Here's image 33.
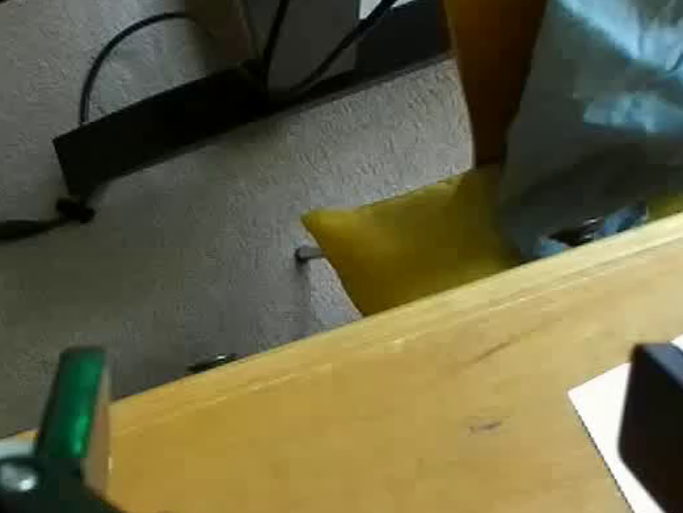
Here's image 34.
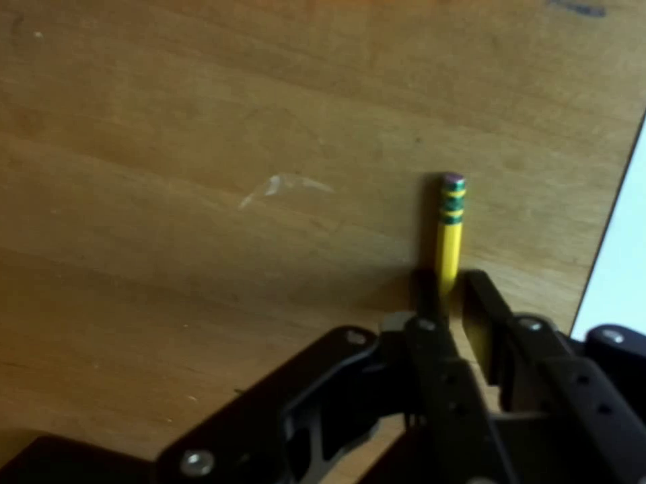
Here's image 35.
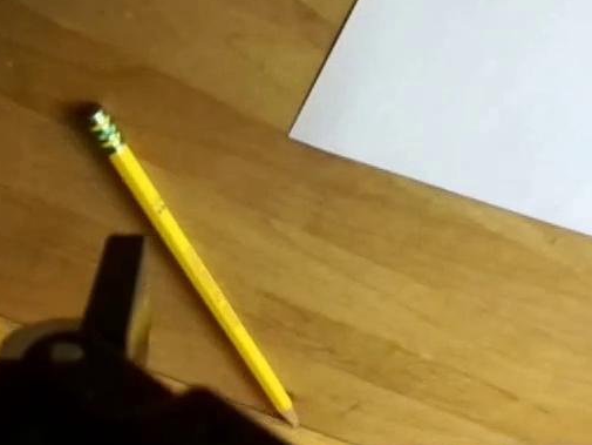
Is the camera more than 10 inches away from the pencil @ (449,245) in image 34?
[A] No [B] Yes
[A] No
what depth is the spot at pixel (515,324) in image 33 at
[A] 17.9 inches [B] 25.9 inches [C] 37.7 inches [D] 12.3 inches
[A] 17.9 inches
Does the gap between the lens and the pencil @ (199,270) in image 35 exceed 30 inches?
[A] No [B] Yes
[A] No
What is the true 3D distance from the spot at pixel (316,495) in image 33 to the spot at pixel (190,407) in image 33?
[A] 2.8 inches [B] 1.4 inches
[A] 2.8 inches
